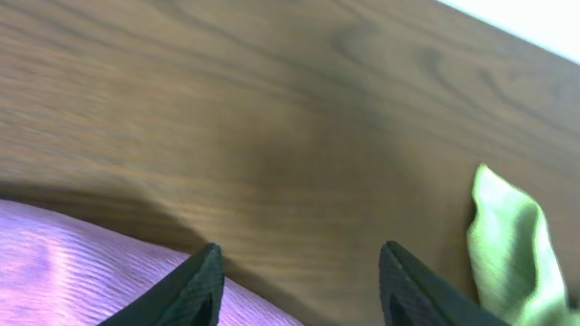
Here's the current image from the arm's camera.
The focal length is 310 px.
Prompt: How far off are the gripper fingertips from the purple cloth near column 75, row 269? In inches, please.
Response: about 4.2 inches

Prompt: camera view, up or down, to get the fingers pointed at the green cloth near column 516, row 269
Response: down

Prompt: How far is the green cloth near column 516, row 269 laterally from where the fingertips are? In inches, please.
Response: 6.9 inches right

